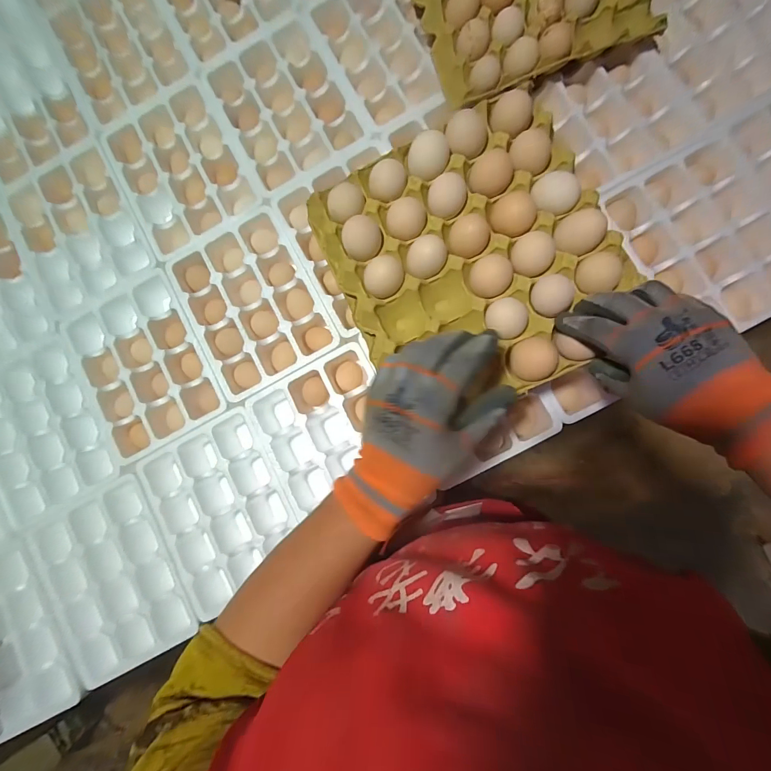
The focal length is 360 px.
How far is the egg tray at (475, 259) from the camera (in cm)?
38.3
